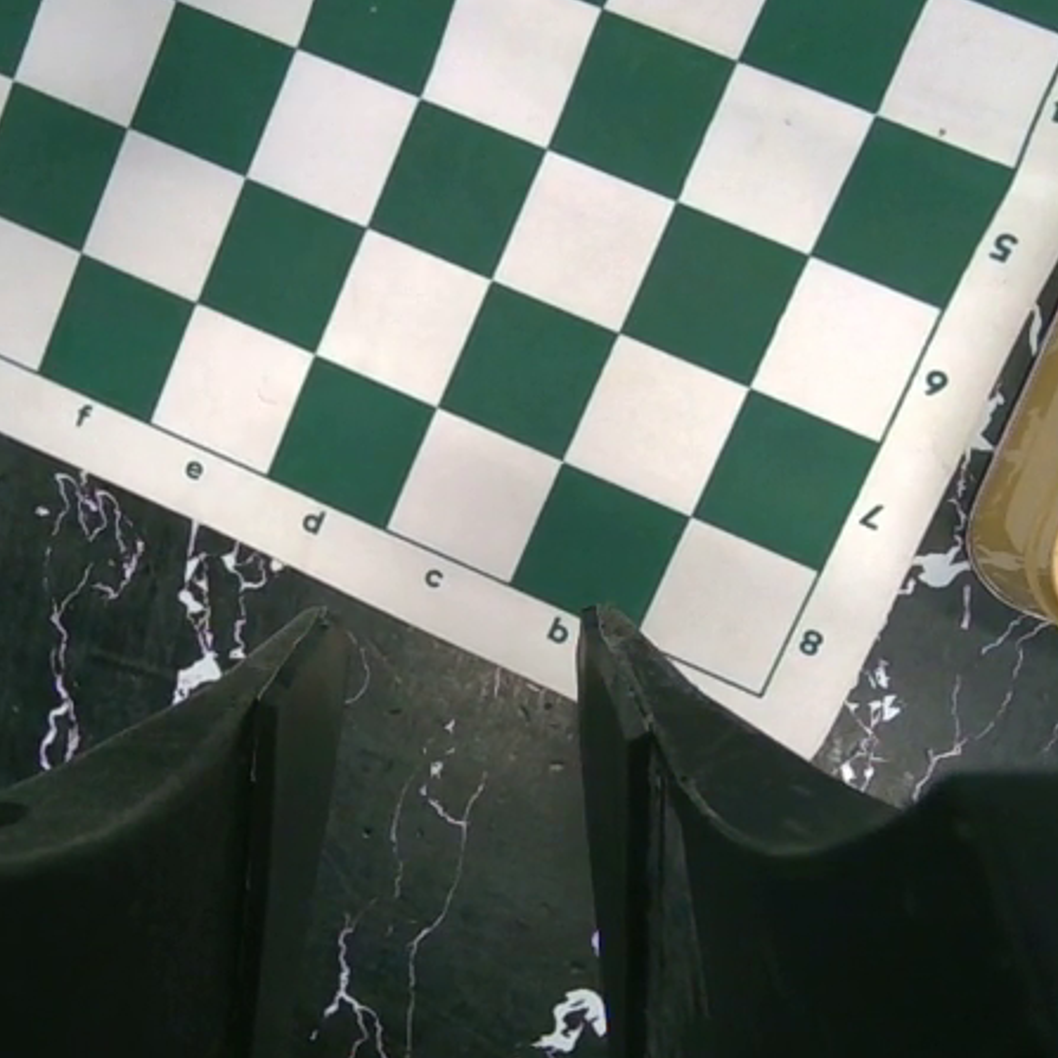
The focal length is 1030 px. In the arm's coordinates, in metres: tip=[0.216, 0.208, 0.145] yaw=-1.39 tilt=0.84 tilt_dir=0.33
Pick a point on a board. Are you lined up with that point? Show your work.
Board: pixel (488, 252)
Spot straight below the gripper: (549, 555)
Offset right in the picture: about -0.016 m
Offset up in the picture: about 0.081 m
Picture right, in the arm's axes = (cos(yaw), sin(yaw)) = (cos(-1.39), sin(-1.39)) = (0.180, -0.984)
Picture up, in the arm's axes = (-sin(yaw), cos(yaw)) = (0.984, 0.180)
Move = offset right * picture right + offset up * picture up = -0.016 * (0.180, -0.984) + 0.081 * (0.984, 0.180) = (0.077, 0.030) m
Goal = tip + move = (0.216, 0.208) + (0.077, 0.030) = (0.293, 0.238) m
Distance to move = sqrt(0.077^2 + 0.030^2) = 0.083 m
Lined up (within 0.02 m)? 0.083 >= 0.02, so no
